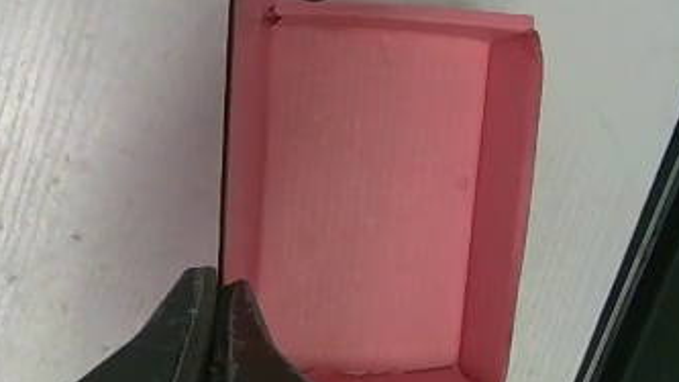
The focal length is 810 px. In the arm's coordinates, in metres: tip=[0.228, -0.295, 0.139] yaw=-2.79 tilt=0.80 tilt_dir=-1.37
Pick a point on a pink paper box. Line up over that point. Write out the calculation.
Pink paper box: pixel (382, 123)
Going straight down, the gripper lands at: (177, 219)
Gap right in the picture ≈ 0.067 m
Gap up in the picture ≈ 0.033 m
Picture right, in the arm's axes = (cos(yaw), sin(yaw)) = (cos(-2.79), sin(-2.79)) = (-0.939, -0.344)
Picture up, in the arm's axes = (-sin(yaw), cos(yaw)) = (0.344, -0.939)
Move = gap right · picture right + gap up · picture up = 0.067 · (-0.939, -0.344) + 0.033 · (0.344, -0.939) = (-0.052, -0.054) m
New position = tip + move = (0.228, -0.295) + (-0.052, -0.054) = (0.176, -0.349) m
Length of the move = √((-0.052)² + (-0.054)²) = 0.075 m
Lined up before the move (within 0.02 m)? 0.075 ≥ 0.02, so no
